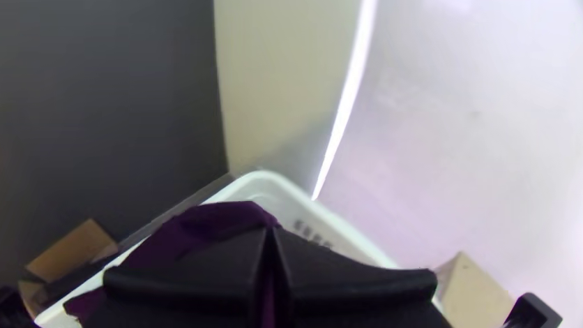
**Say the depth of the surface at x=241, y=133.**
99.7 cm.

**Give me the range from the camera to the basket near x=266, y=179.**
41.0 cm.

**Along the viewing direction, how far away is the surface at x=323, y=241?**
37.9 cm.

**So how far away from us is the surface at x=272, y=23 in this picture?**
57.9 cm.

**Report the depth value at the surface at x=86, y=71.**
46.0 cm.

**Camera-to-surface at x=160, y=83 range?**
70.9 cm.

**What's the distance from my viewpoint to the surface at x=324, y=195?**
78.0 cm.

